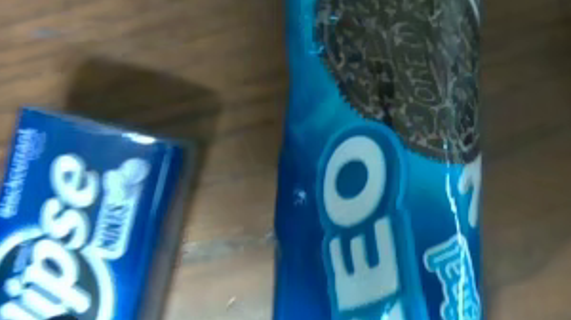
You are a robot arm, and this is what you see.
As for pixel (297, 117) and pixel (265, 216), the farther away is pixel (265, 216).
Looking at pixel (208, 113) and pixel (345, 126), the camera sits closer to pixel (345, 126).
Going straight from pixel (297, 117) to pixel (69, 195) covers 6 cm.
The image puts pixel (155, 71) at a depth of 17 cm.
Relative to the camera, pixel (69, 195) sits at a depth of 15 cm.
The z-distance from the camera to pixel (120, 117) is 17 cm.
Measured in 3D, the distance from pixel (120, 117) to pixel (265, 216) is 5 cm.
